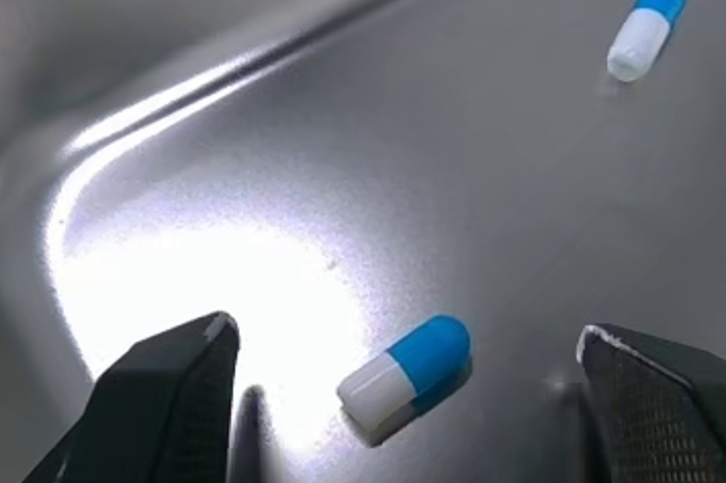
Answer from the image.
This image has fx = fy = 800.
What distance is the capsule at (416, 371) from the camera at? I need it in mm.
109

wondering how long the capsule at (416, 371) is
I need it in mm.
20

